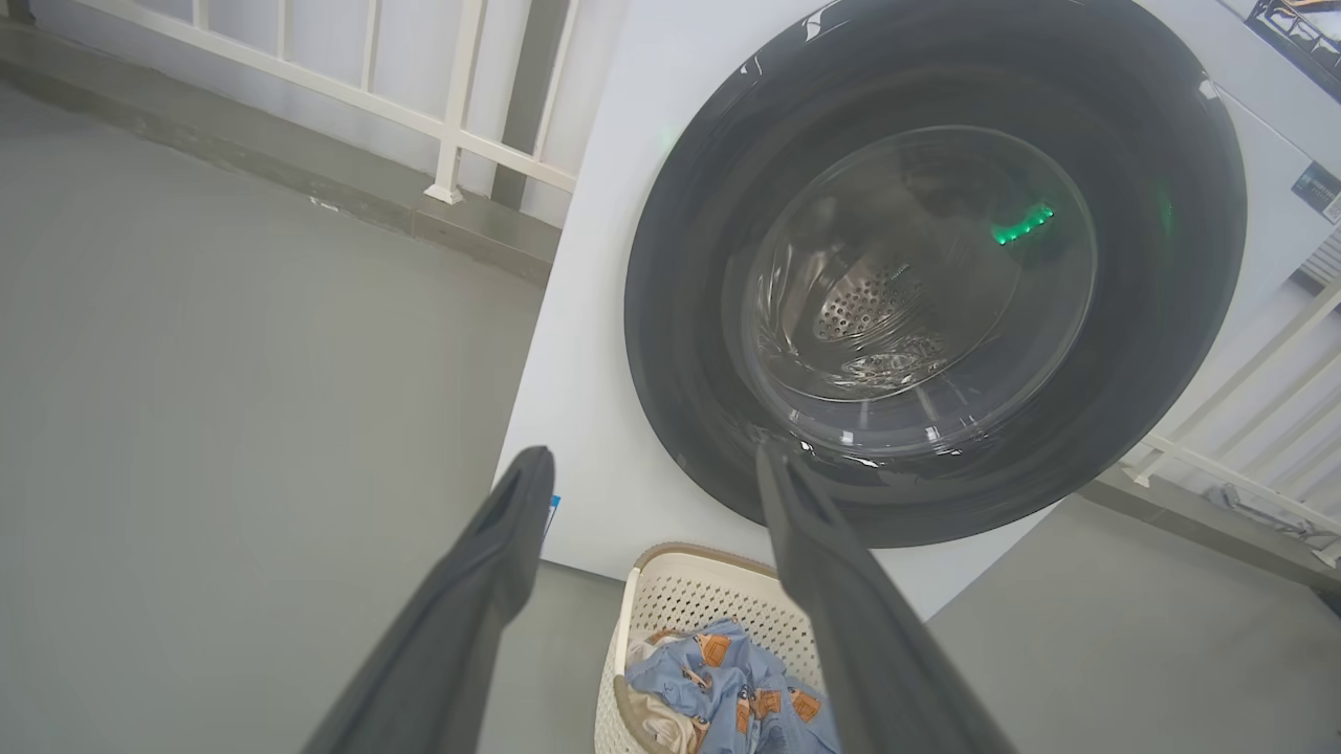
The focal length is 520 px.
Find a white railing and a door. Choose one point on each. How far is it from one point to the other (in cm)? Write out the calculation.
White railing: at (451, 125), depth: about 105.8 cm
Door: at (691, 313), depth: about 42.1 cm
Offset across the image: about 64.3 cm
Depth offset = 105.8 - 42.1 = 63.7 cm
Total distance = sqrt(offset across the image^2 + depth offset^2) = sqrt(64.3^2 + 63.7^2) = 90.5 cm
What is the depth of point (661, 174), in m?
0.360
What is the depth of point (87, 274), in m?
0.710
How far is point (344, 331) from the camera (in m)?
0.838
